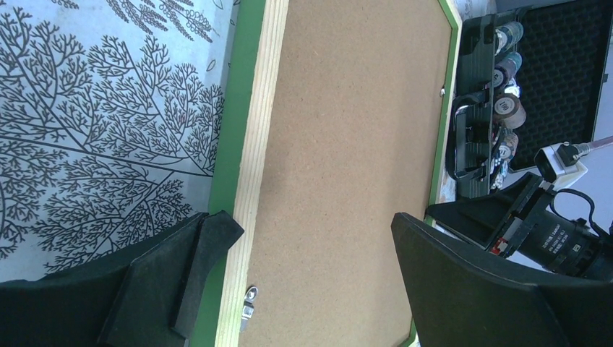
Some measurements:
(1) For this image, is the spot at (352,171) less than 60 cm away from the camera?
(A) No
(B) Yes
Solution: (B) Yes
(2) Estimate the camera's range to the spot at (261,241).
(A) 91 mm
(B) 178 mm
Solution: (B) 178 mm
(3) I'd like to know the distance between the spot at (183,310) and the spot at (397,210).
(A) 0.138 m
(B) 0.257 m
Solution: (B) 0.257 m
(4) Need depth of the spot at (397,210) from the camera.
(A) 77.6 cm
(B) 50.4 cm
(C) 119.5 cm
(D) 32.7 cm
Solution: (D) 32.7 cm
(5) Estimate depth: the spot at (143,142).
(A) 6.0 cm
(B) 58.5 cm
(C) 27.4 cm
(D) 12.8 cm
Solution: (D) 12.8 cm
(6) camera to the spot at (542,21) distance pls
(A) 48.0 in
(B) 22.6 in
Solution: (B) 22.6 in
